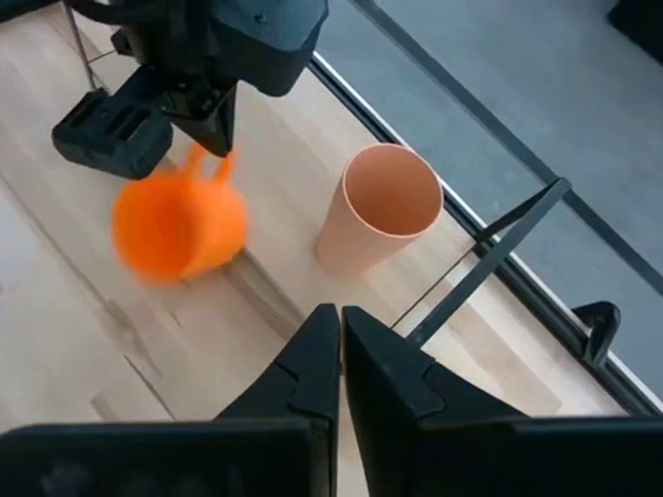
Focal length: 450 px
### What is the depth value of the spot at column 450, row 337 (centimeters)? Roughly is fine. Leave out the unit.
49

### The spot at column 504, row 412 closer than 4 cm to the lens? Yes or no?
no

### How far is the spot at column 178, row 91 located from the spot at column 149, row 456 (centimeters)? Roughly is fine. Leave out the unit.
24

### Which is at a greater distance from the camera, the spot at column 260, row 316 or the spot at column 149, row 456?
spot at column 260, row 316

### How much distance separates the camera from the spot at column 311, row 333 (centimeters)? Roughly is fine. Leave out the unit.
9

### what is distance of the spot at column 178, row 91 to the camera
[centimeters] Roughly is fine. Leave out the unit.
24

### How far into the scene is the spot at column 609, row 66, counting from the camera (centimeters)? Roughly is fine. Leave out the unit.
210

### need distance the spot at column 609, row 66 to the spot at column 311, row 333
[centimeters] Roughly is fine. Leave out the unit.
252

